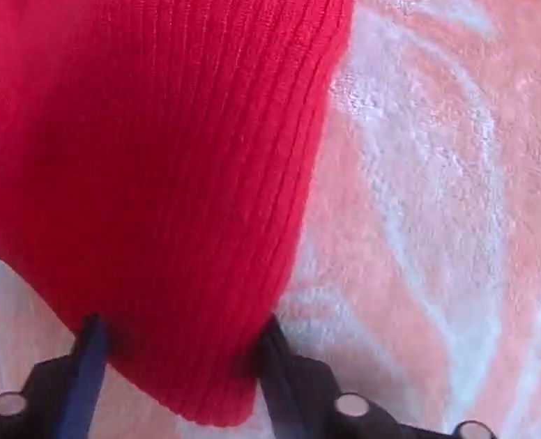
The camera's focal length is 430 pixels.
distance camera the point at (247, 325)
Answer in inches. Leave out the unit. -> 4.7
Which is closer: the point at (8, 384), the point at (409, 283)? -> point at (409, 283)
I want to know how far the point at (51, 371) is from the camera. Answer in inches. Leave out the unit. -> 3.3
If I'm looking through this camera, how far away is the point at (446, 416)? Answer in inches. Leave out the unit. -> 3.6
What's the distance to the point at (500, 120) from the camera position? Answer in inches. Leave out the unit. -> 3.7
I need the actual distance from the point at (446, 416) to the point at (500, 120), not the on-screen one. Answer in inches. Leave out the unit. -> 2.9
